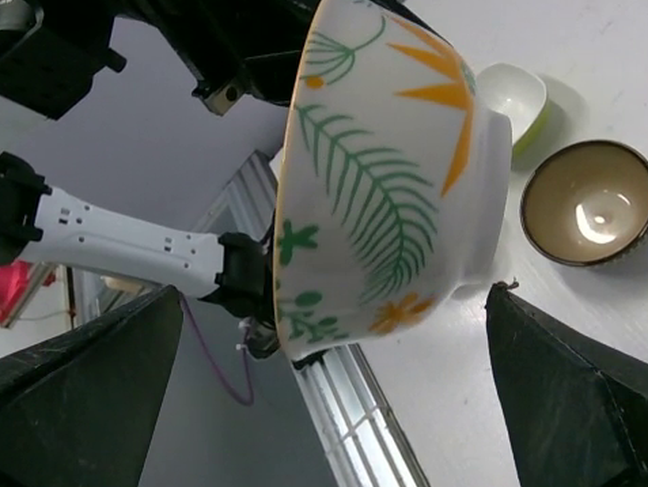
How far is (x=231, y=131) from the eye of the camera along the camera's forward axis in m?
0.875

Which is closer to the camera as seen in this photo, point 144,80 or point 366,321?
point 366,321

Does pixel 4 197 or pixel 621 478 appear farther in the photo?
pixel 4 197

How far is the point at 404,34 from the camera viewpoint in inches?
5.40

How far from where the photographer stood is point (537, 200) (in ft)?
1.572

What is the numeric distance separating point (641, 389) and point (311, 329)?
0.080 metres

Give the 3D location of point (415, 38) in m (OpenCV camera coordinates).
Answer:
(0.024, -0.054, 0.138)

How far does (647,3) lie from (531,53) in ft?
0.394

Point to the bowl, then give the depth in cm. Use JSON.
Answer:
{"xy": [381, 174], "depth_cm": 12.3}

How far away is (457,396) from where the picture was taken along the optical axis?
528 millimetres

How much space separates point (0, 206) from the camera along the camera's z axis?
47.3 centimetres

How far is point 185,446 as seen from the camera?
808 millimetres

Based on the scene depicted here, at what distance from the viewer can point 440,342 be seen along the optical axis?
0.559 meters

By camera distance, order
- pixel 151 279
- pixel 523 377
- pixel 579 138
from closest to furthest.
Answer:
1. pixel 523 377
2. pixel 579 138
3. pixel 151 279

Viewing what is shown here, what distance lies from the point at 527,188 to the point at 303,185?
40.7 cm

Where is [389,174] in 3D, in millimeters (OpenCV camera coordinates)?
(15, -16, 124)

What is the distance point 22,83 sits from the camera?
0.997 ft
